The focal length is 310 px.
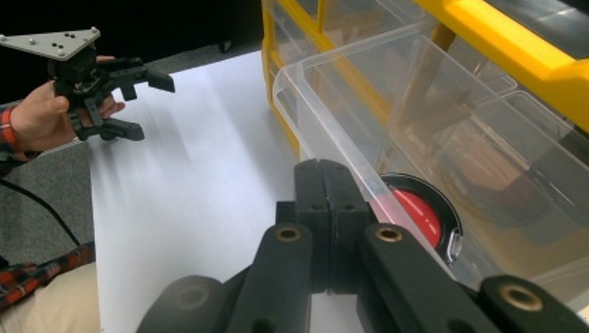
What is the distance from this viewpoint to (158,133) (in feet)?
1.59

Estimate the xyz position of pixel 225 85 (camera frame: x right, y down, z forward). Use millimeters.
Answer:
(-124, -146, 549)

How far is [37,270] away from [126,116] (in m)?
0.27

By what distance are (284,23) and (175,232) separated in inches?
11.25

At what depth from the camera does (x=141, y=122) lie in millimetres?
497

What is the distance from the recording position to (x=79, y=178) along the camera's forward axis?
1.20m

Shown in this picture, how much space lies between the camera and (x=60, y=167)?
123.3 cm

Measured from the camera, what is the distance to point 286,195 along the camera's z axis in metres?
0.43

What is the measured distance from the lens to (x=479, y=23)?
0.415 ft

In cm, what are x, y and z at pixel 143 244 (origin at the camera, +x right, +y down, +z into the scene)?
(-19.2, 9.9, 38.6)

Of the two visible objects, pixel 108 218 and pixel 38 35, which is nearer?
pixel 38 35

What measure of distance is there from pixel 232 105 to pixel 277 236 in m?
0.48

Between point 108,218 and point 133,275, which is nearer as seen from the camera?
point 133,275

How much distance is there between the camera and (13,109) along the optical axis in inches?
14.63

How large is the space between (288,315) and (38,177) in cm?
154.8

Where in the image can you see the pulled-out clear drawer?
[360,131]

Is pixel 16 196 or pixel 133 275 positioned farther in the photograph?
pixel 16 196

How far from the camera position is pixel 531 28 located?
12.3 cm
